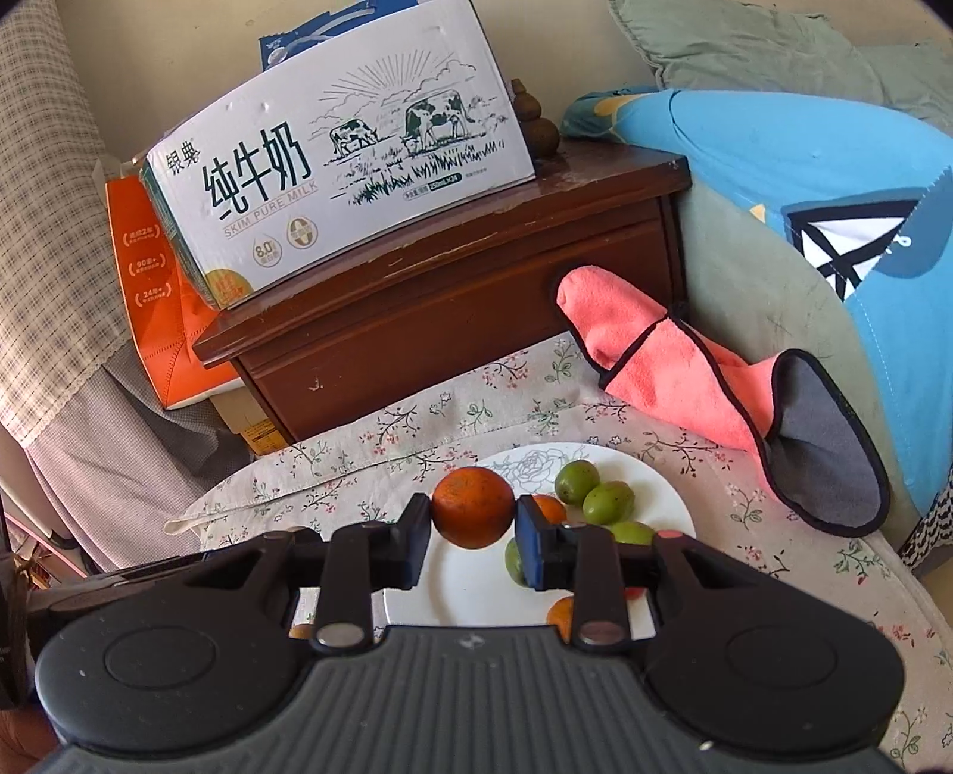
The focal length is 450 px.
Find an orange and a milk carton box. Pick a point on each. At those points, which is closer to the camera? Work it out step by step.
Orange: pixel (471, 503), depth ≈ 13.0 cm
Milk carton box: pixel (388, 124), depth ≈ 33.9 cm
Depths: 13.0 < 33.9
Closer: orange
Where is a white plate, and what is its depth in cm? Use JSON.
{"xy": [464, 587], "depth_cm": 27.7}
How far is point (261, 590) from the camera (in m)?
0.07
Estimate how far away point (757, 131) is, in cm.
20.9
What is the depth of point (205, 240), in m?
0.37
